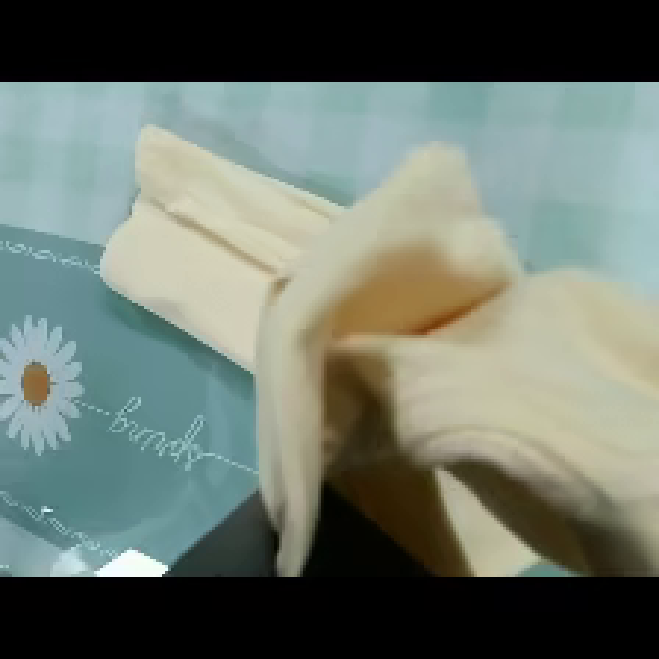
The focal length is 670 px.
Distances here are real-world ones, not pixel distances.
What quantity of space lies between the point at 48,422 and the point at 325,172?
1.079 ft

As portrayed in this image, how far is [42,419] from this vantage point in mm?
600

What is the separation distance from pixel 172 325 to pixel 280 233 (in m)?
0.121

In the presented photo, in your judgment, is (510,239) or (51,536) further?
(51,536)

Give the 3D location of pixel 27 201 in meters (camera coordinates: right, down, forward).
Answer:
(-0.228, -0.146, 0.597)

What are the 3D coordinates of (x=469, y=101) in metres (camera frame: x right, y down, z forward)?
(0.110, -0.159, 0.405)

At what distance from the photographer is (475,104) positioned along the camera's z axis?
403 millimetres

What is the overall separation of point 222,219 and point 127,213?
0.330 feet

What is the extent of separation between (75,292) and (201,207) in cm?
15.3

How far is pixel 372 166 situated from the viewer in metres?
0.438

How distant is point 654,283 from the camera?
1.179ft

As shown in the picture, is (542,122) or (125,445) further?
(125,445)

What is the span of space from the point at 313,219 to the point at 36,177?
28.3cm

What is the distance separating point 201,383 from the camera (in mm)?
513

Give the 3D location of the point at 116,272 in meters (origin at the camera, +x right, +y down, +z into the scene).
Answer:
(-0.131, -0.073, 0.521)

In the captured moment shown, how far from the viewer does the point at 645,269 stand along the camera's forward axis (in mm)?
361

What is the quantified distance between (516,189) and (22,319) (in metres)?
0.434

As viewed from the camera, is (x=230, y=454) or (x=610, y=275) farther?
(x=230, y=454)

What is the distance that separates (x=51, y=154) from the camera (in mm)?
580

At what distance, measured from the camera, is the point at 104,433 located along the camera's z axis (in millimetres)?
564

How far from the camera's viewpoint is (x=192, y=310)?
0.493 m
